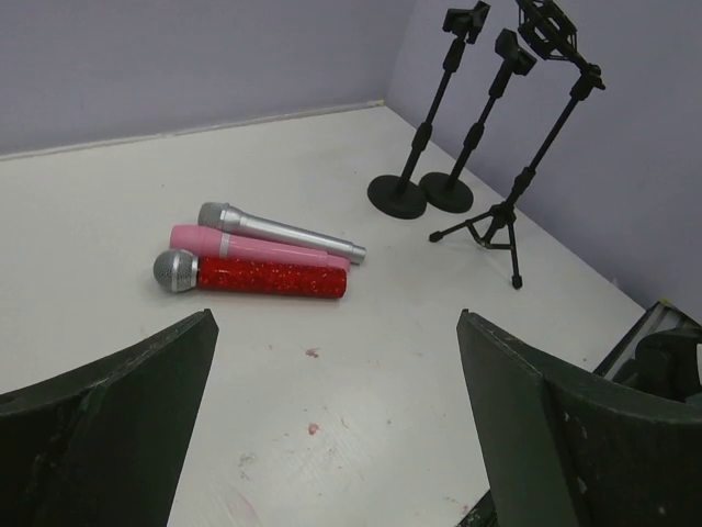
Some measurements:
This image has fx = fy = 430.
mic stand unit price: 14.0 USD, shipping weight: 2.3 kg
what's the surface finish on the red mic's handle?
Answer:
sparkly glitter
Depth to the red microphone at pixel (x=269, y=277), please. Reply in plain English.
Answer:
The red microphone at pixel (x=269, y=277) sits about 53.1 cm away.
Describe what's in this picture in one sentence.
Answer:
Three toy-like microphones in silver, pink and red lie side by side on a white table, with three small black stands near the wall and dark gripper fingers in the foreground.
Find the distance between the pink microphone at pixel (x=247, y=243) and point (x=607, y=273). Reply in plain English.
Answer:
It's about 68.6 cm.
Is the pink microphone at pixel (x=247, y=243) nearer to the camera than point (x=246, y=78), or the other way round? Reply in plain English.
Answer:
The pink microphone at pixel (x=247, y=243), by the look of it.
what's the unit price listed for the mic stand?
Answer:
The mic stand's unit price is 14.0 USD.
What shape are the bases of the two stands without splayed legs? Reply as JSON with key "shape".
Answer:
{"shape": "round"}
